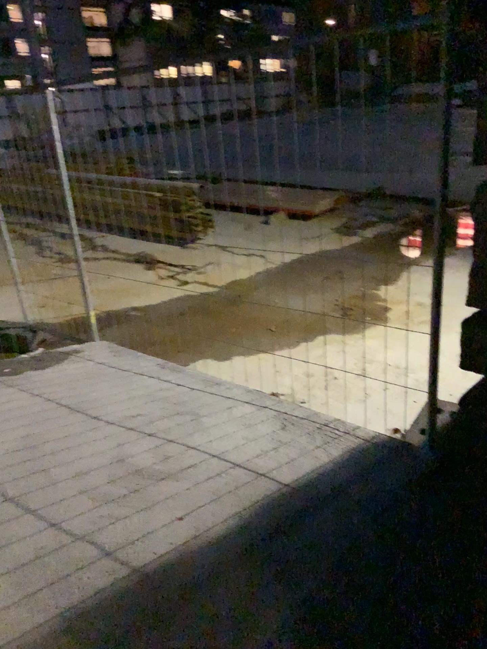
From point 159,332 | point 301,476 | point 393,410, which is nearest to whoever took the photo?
point 301,476

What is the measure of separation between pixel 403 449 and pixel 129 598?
1254 mm

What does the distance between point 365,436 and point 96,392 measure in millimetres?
1574

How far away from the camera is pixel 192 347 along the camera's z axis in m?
4.17

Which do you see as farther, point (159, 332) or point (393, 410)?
point (159, 332)

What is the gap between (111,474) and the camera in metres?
2.39

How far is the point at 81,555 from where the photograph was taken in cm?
196

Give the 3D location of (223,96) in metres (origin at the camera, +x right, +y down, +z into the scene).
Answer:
(-0.09, -1.03, 2.51)

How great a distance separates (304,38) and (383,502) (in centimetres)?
184

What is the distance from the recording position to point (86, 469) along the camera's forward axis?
8.03 ft

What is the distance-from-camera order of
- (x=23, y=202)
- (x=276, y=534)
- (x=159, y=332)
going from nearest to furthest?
(x=276, y=534), (x=23, y=202), (x=159, y=332)

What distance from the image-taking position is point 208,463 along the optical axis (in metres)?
2.38

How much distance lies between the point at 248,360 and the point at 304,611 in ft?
7.39

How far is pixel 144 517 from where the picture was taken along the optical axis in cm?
210

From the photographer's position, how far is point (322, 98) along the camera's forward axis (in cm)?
220

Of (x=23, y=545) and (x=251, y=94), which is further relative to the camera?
(x=251, y=94)

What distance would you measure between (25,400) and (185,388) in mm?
958

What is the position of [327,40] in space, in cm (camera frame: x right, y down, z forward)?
(33, -108, 209)

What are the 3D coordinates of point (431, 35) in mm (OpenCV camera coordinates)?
(649, -969, 1850)

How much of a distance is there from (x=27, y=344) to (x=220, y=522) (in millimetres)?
2612

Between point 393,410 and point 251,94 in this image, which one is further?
point 393,410

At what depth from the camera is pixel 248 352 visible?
391cm

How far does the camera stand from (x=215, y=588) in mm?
1745
